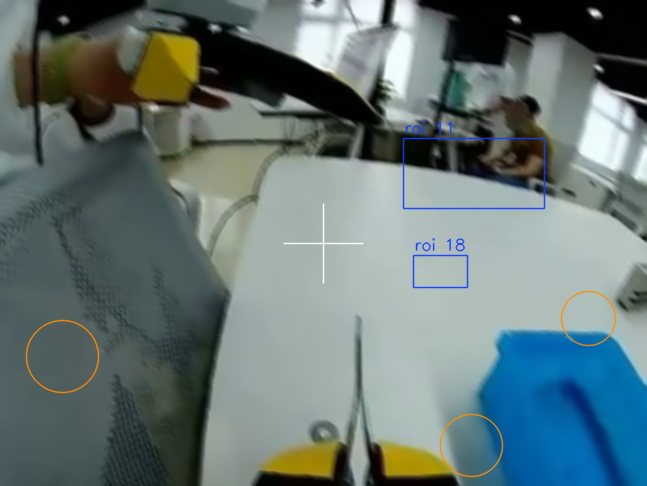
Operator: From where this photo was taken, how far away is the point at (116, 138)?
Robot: The z-distance from the camera to the point at (116, 138) is 0.178 m.
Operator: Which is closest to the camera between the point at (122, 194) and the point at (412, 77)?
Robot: The nearer to the camera, of the point at (122, 194) and the point at (412, 77), is the point at (122, 194).
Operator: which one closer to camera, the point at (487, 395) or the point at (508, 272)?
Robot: Between the point at (487, 395) and the point at (508, 272), the one that comes first in depth is the point at (487, 395).
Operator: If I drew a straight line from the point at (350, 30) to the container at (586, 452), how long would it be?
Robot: A straight line from the point at (350, 30) to the container at (586, 452) would be 4.523 m long.
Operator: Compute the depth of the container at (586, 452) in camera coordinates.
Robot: The container at (586, 452) lies at roughly 0.123 m from the camera.
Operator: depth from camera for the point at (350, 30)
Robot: From where the picture was taken, the point at (350, 30) is about 3.519 m away.
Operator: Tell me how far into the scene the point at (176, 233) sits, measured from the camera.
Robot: The point at (176, 233) has a depth from the camera of 0.219 m.
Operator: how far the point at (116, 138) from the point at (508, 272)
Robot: As the crow flies, the point at (116, 138) to the point at (508, 272) is 0.411 m.
